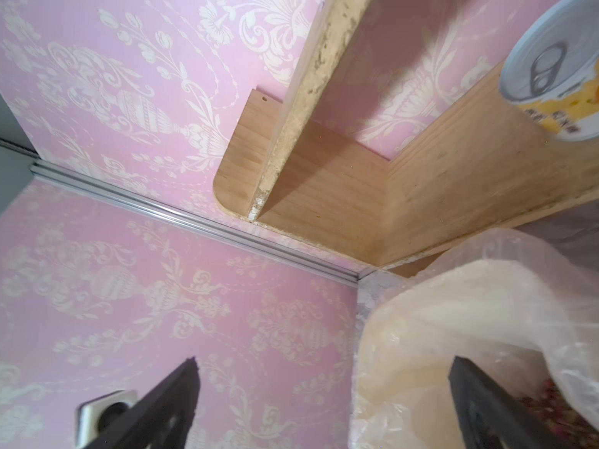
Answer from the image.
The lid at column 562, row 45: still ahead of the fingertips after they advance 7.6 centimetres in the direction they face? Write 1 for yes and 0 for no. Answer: 1
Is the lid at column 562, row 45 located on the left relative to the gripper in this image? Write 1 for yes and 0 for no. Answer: 0
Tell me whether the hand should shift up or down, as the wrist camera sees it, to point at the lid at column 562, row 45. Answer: up
